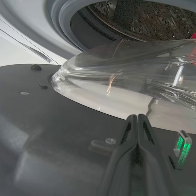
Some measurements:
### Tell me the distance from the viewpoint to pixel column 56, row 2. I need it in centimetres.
19.6 centimetres

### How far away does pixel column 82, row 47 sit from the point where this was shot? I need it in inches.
12.1 inches

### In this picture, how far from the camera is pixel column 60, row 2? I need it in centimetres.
19.4 centimetres

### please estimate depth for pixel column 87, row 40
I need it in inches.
12.1 inches

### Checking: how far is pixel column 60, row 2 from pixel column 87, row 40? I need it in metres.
0.116 metres

